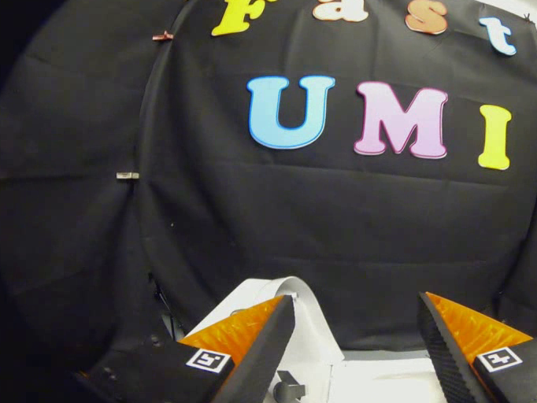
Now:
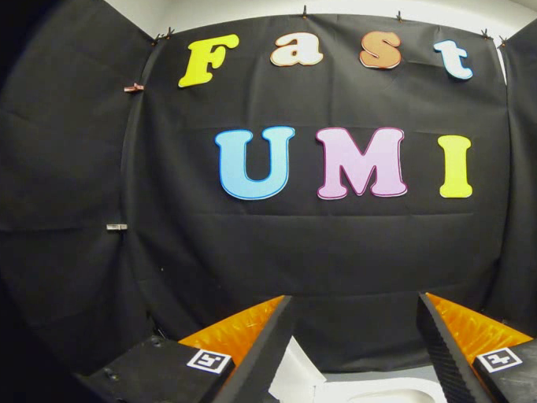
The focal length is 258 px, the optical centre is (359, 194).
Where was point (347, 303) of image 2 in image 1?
[370, 270]
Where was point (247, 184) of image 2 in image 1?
[278, 132]
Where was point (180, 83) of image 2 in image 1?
[214, 32]
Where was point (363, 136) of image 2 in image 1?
[406, 94]
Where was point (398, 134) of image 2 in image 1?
[441, 96]
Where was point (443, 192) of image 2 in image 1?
[482, 161]
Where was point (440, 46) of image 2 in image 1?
[485, 21]
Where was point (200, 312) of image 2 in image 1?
[209, 275]
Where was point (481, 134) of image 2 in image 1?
[521, 110]
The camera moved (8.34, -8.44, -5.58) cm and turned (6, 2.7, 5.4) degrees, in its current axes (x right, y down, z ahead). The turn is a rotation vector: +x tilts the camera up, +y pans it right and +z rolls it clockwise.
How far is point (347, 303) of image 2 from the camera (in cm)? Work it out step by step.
Match in image 1: (370, 270)
Lens distortion: too large to triangulate
Estimated depth ≈ 99.0 cm
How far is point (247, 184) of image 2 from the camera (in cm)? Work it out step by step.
Match in image 1: (278, 132)
Lens distortion: too large to triangulate
Estimated depth ≈ 94.3 cm
